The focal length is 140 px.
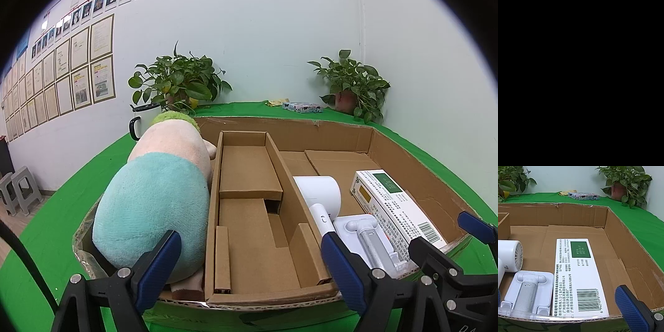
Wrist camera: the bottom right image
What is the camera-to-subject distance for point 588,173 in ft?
3.916

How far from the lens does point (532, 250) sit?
321 mm

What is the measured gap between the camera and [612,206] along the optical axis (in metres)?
0.908

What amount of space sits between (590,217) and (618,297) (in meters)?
0.389

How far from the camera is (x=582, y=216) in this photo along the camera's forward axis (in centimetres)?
46.5

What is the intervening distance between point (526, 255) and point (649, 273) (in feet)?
0.852

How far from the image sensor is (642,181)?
37.97 inches

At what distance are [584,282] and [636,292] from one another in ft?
0.345

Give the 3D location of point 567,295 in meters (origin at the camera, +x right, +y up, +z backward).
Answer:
(-0.019, -0.070, -0.198)

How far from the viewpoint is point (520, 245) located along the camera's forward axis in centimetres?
24.4

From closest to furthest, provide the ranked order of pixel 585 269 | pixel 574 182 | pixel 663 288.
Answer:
1. pixel 663 288
2. pixel 585 269
3. pixel 574 182

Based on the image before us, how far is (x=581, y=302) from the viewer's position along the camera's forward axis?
0.621 ft

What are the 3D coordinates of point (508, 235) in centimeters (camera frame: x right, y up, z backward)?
(-20.6, 4.0, -35.3)

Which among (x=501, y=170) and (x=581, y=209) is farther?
(x=501, y=170)

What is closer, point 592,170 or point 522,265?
point 522,265

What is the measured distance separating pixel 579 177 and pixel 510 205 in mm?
989

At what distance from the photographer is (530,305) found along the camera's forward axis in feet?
0.535

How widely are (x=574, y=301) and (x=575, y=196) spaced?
3.131 ft

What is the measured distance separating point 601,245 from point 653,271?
19.8 centimetres

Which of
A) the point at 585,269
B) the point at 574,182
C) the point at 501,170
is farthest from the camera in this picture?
the point at 574,182

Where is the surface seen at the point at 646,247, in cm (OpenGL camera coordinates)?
(22.2, 0.5, -42.4)

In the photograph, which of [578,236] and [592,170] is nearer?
[578,236]

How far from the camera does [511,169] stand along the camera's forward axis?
942mm
